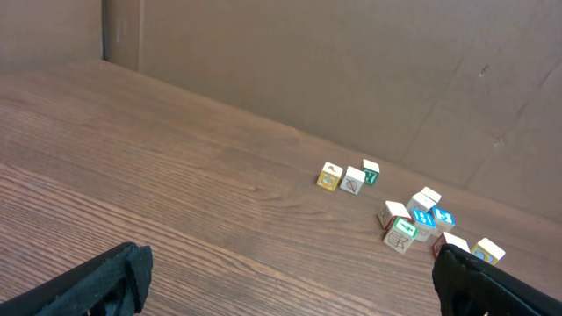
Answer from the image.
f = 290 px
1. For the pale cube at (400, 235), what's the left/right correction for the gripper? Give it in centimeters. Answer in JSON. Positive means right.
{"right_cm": 15.5}
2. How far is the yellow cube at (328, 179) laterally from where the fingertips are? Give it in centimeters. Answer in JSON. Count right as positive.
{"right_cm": 7.4}
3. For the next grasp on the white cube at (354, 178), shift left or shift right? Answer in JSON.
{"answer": "right"}
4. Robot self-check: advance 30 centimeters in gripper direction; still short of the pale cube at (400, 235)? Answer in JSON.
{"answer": false}
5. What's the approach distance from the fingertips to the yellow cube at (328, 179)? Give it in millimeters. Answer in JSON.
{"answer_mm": 320}
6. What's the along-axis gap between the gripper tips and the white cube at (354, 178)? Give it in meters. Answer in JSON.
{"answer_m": 0.325}
